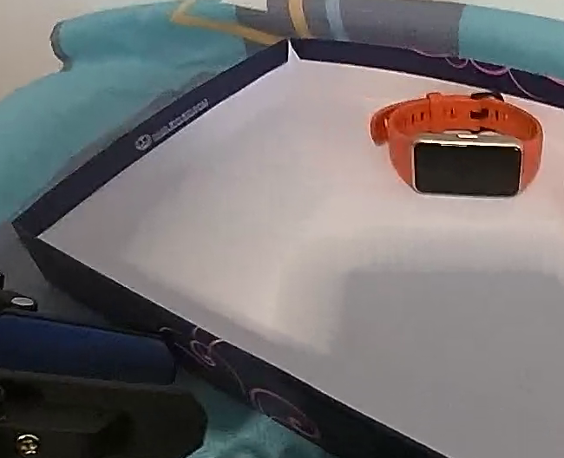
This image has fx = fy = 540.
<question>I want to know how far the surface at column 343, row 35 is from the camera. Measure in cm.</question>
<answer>33.4 centimetres</answer>
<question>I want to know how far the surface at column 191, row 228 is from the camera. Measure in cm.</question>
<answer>21.5 centimetres</answer>
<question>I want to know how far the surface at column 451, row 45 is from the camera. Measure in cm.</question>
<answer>29.1 centimetres</answer>
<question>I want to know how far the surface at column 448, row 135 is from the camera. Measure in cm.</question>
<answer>18.8 centimetres</answer>
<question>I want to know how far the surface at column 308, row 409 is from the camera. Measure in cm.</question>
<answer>12.2 centimetres</answer>
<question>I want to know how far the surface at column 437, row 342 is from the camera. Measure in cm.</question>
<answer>15.0 centimetres</answer>
